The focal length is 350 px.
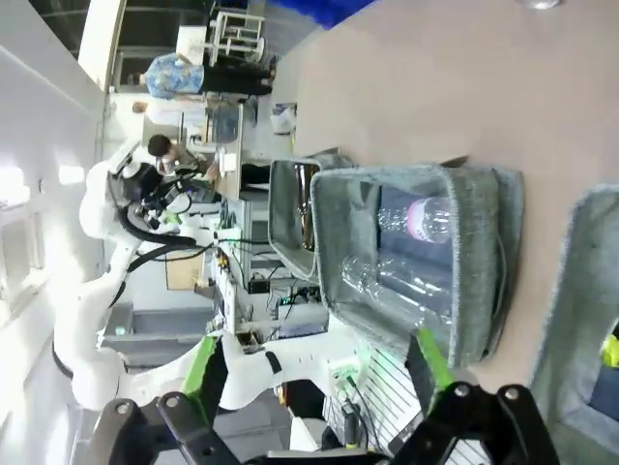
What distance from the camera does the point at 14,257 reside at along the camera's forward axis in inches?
82.46

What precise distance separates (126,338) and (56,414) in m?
2.035

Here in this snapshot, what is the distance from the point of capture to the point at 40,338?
7.932 feet

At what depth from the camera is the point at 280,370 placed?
81.0 centimetres

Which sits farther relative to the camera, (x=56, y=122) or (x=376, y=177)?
(x=56, y=122)

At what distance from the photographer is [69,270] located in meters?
3.335

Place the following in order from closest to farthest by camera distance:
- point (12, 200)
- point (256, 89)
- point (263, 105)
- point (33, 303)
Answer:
point (12, 200) → point (33, 303) → point (256, 89) → point (263, 105)

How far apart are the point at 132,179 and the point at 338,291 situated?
0.441 m

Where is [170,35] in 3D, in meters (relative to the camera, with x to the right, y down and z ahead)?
(-2.032, -2.973, 4.205)

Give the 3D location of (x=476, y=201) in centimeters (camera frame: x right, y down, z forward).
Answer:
(14.8, -3.4, 28.5)

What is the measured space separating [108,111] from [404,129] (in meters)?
5.233

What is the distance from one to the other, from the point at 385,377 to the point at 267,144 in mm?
3916

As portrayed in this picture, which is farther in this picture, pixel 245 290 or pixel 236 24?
pixel 236 24

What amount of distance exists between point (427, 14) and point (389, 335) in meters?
0.459

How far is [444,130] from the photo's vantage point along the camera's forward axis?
0.416m

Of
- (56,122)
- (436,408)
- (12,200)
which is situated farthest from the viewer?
(56,122)

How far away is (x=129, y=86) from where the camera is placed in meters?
4.297

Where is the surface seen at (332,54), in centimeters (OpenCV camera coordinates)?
(5.0, -41.2, 70.6)

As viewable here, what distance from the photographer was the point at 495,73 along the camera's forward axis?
327mm

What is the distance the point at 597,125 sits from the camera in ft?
0.730

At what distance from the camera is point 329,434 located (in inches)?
38.81

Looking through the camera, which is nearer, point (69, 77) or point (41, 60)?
point (41, 60)

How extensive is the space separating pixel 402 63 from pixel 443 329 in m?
0.395
